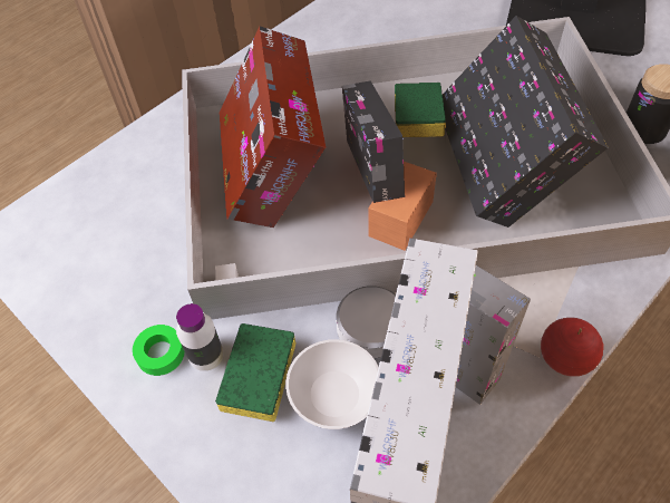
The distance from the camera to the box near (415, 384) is forty-seven centimetres.
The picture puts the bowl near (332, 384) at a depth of seventy-nine centimetres.
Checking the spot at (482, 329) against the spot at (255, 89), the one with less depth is the spot at (482, 329).
